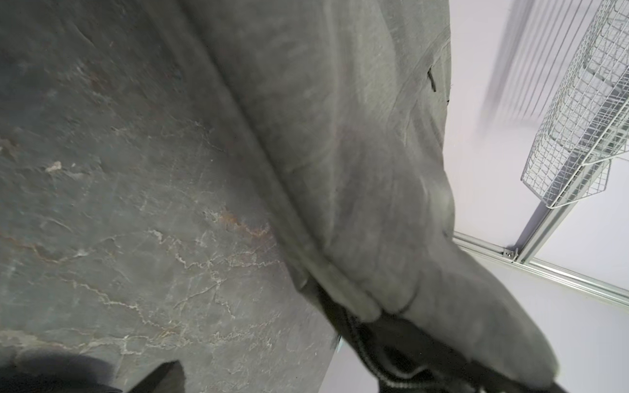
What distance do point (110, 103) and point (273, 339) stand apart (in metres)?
0.348

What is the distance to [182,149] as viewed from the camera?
206mm

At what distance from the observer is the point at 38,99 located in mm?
137

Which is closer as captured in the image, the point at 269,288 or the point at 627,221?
the point at 269,288

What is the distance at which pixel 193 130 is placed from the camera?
21.1cm

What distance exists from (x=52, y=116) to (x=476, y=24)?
587 millimetres

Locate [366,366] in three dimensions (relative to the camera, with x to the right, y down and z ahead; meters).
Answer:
(0.014, 0.042, 0.085)

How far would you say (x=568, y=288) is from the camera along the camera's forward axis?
854 millimetres

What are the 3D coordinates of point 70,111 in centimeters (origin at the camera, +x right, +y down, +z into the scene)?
(-10.4, -3.4, 14.8)

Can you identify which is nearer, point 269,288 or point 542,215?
point 269,288

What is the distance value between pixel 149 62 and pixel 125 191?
64mm

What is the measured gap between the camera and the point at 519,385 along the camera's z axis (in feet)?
0.243

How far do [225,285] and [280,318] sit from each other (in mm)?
163

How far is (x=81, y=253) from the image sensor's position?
0.559 ft

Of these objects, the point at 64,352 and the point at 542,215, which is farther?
the point at 542,215

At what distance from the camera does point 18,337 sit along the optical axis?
6.16 inches

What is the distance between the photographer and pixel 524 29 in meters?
0.494

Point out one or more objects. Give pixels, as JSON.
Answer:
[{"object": "grey laptop bag", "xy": [347, 109]}]
